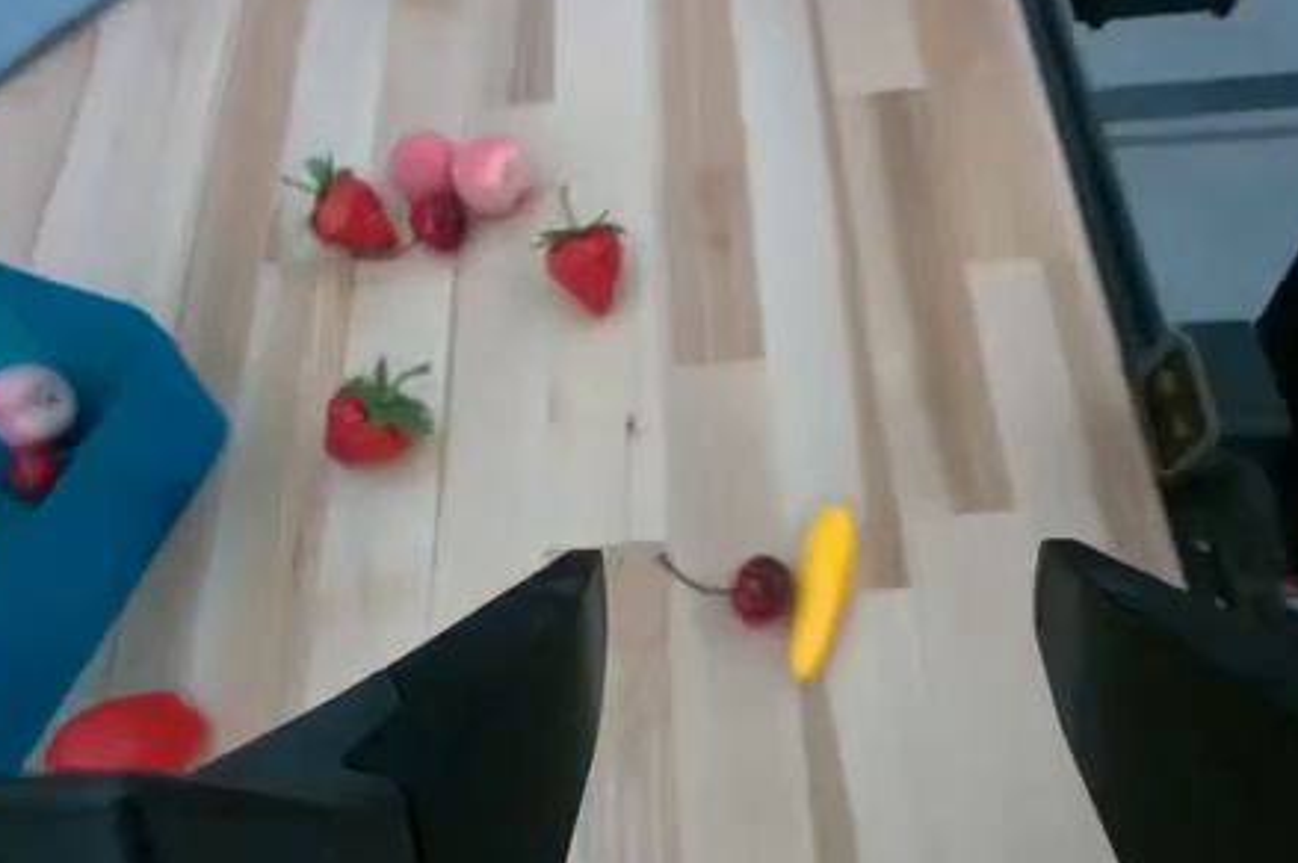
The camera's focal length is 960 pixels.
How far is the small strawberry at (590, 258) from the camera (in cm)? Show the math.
Physical span ≈ 3.6 cm
Edge pixels: (546, 230), (620, 278)
Span in the image = √((620 − 546)² + (278 − 230)²) = 88 px
Depth = focal length × physical span / span in the image = 960 × 3.6 / 88 = 39.3 cm
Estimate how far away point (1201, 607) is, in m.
0.09
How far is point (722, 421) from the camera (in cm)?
38.1
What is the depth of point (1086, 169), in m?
0.42
